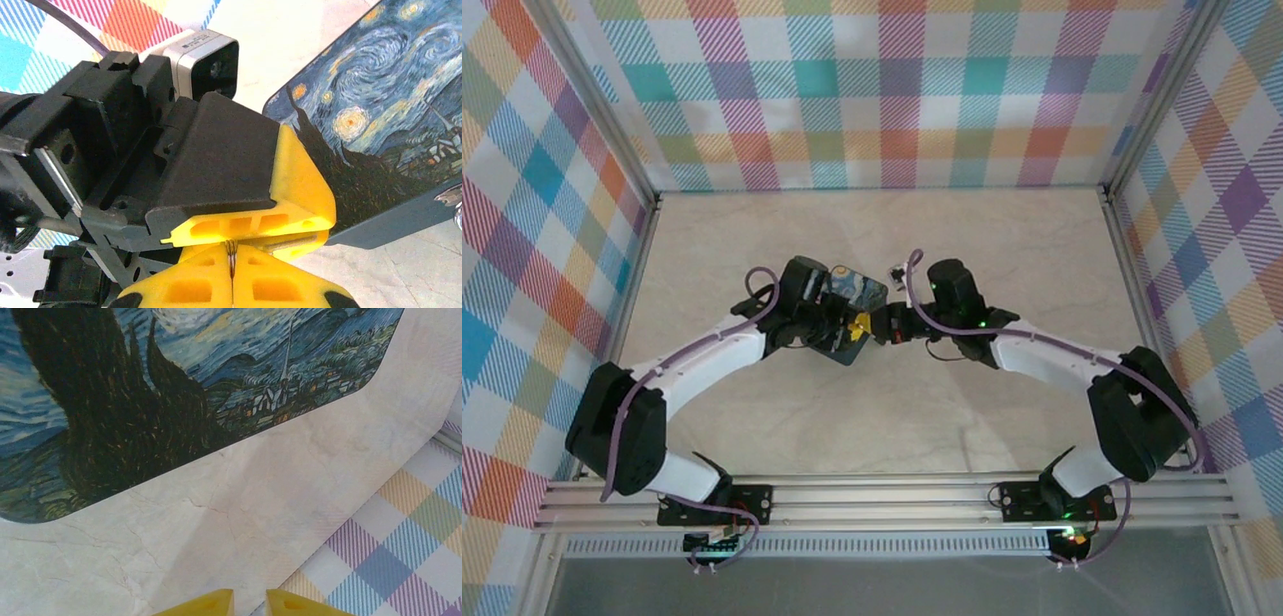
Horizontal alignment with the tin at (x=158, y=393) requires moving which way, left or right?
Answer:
left
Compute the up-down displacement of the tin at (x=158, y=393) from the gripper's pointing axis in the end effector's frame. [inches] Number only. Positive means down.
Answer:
-2.3
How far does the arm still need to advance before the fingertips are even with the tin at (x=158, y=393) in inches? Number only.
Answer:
0.9
